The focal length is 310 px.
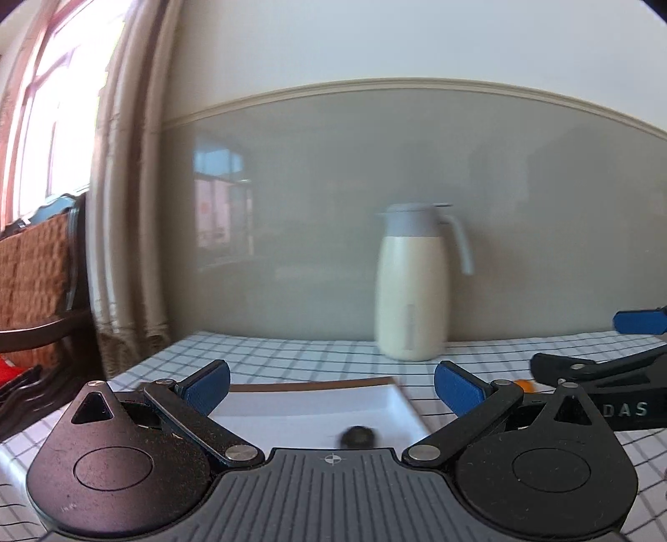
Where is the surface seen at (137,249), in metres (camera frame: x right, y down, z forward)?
(-0.465, -0.090, 0.633)

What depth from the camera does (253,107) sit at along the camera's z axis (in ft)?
2.071

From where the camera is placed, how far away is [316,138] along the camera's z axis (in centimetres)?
61.8

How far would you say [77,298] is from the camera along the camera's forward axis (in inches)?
24.63

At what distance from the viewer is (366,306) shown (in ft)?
2.130

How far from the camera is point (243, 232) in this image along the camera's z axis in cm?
67.6

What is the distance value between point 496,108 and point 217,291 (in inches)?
30.44

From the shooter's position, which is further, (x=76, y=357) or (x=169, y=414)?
(x=76, y=357)

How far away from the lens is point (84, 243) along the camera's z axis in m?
0.633

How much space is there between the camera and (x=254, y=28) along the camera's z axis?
1.980 feet

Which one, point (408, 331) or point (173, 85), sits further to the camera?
point (173, 85)

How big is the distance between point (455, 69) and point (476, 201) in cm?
32.2

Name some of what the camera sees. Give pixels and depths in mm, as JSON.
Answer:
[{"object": "cream thermos jug", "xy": [411, 287], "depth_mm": 509}, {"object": "white square tray", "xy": [316, 407], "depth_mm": 367}, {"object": "small dark round fruit", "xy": [358, 436], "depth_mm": 287}]

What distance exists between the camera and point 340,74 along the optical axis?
59.1 cm

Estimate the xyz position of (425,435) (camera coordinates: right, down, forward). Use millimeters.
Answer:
(88, 141, 265)

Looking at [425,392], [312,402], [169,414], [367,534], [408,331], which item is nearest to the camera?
[367,534]

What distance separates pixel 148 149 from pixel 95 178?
156 millimetres

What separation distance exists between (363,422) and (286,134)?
1.936 feet
